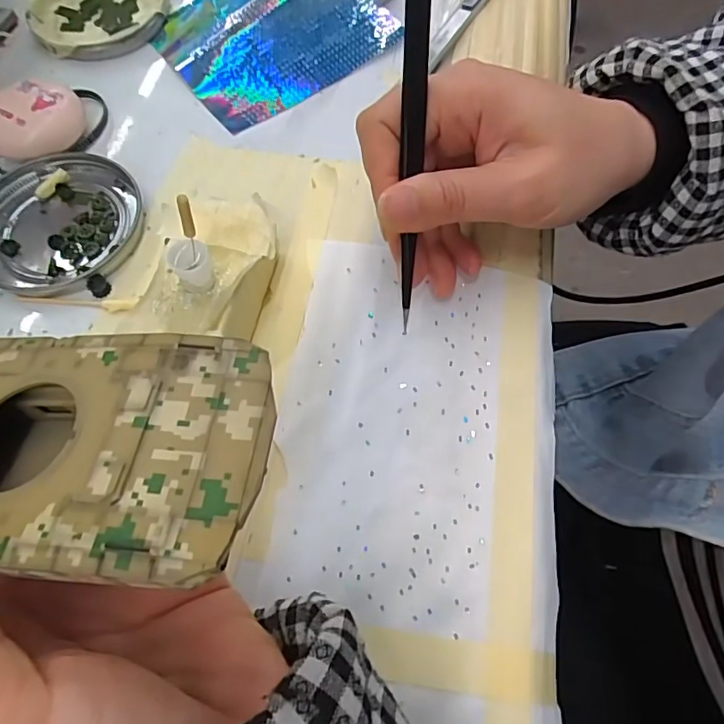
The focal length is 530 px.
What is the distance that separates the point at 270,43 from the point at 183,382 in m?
0.265

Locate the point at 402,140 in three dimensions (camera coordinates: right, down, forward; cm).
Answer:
(1.5, -8.4, 19.6)

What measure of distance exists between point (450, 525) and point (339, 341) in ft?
0.286

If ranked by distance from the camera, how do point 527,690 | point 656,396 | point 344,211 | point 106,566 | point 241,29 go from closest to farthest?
point 106,566, point 527,690, point 344,211, point 241,29, point 656,396

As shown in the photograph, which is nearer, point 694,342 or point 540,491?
point 540,491

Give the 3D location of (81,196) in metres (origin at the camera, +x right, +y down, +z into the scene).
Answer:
(-0.140, -0.083, 0.264)

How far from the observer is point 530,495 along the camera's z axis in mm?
199

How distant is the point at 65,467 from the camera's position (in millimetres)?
105

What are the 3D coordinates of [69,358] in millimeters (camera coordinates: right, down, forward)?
(-66, -1, 120)

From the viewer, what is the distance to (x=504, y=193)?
194mm

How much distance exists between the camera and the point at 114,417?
108mm

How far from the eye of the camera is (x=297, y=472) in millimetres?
205

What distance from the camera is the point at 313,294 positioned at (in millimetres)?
237

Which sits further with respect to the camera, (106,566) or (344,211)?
(344,211)

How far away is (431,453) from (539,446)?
0.043 m

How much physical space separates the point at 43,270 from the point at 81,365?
161mm

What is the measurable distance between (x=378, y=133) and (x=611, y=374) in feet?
0.925

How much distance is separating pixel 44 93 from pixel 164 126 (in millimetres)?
56

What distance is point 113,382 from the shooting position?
0.114 meters

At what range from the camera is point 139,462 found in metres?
0.103

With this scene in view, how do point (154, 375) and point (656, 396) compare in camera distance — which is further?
point (656, 396)

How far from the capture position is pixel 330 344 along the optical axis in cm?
22.7

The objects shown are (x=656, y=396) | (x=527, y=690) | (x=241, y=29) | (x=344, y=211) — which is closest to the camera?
(x=527, y=690)
